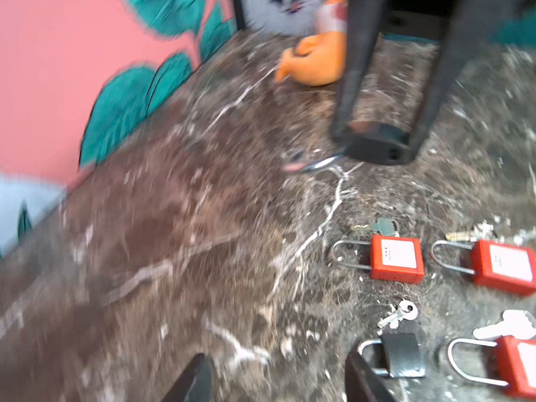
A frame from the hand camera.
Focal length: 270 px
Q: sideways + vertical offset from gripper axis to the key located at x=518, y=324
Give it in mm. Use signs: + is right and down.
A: +216, +102
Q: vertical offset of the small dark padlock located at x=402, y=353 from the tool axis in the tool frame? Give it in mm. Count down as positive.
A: +111
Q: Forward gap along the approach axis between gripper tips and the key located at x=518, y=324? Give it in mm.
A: 107
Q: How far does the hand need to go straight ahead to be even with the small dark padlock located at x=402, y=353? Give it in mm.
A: 89
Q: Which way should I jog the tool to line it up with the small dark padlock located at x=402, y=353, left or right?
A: right
